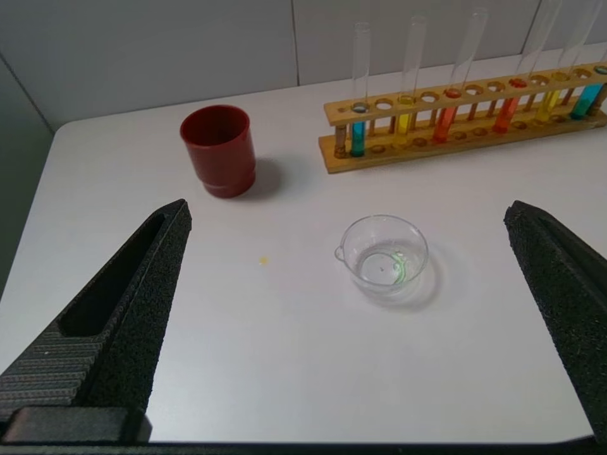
How long does the red cup at (214, 130) measure from end to end? I need it in mm. Just the number.
112
how wide would u say the red cup at (214, 130) is
I need it in mm. Just the number.
72
How far is the blue tube at (590, 90) from where the picture was taken? I need it in mm. Just the number.
534
Depth to the apparently tube at (478, 19), please. I need it in mm. Just the number.
632
